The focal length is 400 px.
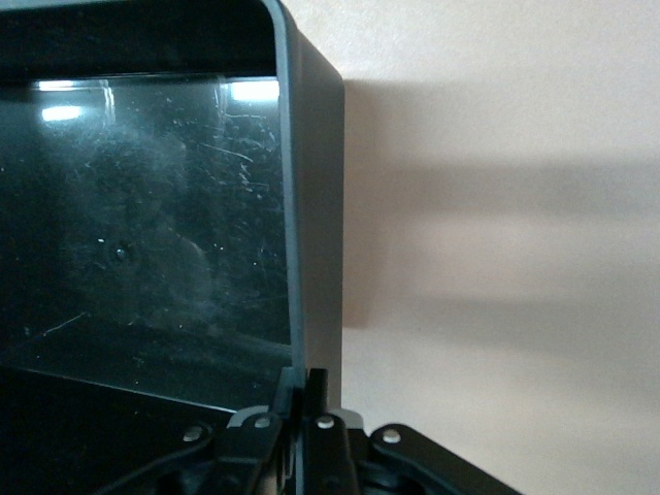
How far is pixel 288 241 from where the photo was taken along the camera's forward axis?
0.113 meters

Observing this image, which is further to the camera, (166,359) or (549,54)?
(166,359)

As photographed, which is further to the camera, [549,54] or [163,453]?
[549,54]

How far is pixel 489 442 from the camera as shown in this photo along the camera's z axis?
28.0cm

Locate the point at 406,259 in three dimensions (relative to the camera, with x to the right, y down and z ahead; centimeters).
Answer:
(4.6, 0.6, 24.9)

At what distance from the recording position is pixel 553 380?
0.833 ft

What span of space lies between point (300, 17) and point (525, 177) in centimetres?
15.2

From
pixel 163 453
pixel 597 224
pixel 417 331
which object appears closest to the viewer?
pixel 163 453

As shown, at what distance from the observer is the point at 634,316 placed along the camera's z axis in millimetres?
228

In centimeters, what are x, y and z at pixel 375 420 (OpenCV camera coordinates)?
(3.2, 12.8, 29.7)

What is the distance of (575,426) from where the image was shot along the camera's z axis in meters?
0.259

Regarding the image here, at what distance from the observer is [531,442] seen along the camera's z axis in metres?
0.273

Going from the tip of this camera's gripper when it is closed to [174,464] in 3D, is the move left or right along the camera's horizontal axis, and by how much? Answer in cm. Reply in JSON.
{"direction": "left", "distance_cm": 2.9}

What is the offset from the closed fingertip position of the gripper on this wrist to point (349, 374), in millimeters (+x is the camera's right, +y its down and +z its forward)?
(23, 32, 126)

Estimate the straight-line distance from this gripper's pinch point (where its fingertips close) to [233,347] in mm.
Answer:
112

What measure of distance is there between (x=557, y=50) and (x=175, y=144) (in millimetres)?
207

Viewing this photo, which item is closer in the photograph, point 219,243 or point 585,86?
point 585,86

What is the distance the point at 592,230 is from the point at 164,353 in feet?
0.911

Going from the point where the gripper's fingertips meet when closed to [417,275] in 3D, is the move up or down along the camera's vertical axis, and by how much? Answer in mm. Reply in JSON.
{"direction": "up", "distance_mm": 43}

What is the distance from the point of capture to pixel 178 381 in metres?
0.264

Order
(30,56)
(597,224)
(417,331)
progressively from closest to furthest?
(30,56), (597,224), (417,331)

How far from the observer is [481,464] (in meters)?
0.288

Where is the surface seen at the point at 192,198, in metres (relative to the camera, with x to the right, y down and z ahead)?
(-0.083, -0.030, 0.236)

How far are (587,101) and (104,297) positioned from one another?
31.8 cm

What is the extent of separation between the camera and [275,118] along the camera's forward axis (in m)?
0.209

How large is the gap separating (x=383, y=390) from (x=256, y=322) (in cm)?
10.7

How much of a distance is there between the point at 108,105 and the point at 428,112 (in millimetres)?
186
